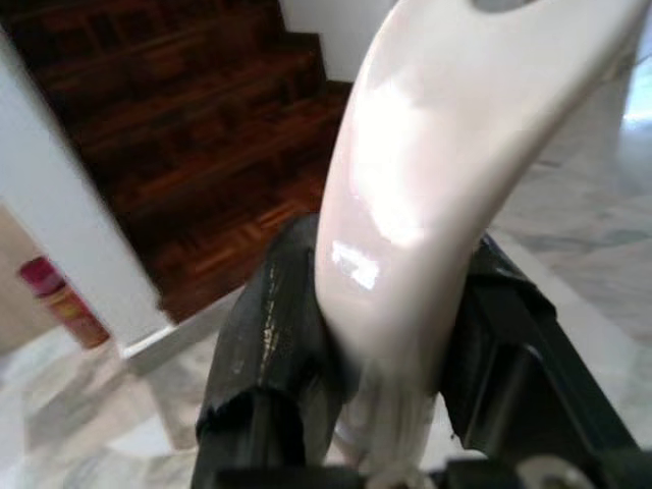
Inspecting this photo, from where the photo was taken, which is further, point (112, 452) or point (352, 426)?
point (112, 452)

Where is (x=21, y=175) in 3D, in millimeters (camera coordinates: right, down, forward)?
(-615, -128, 831)

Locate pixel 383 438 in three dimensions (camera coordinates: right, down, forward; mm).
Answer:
(11, 37, 76)

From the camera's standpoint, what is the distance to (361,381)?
2.66 inches

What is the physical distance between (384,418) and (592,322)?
1.04 m

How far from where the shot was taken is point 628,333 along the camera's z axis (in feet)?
2.88

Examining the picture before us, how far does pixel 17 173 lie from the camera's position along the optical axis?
827mm

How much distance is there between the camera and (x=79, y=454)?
95.2cm

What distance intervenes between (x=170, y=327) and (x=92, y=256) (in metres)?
0.28

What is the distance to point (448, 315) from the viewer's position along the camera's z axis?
2.54 inches

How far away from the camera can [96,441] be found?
972 mm

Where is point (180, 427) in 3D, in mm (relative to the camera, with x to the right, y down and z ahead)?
(-336, 434, 950)

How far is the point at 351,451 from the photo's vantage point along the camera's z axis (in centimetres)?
7.7

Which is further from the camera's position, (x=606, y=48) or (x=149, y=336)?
(x=149, y=336)

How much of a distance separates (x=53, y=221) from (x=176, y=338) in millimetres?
424

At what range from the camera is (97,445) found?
3.152 feet

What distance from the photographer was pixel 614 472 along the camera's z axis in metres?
0.08

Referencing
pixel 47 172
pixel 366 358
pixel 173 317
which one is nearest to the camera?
pixel 366 358

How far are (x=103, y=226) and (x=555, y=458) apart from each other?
0.99 meters

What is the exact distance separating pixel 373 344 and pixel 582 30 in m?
0.06

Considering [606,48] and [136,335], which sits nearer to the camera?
[606,48]

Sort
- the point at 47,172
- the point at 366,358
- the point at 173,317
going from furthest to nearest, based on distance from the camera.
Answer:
the point at 173,317 → the point at 47,172 → the point at 366,358

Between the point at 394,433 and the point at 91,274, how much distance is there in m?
1.02
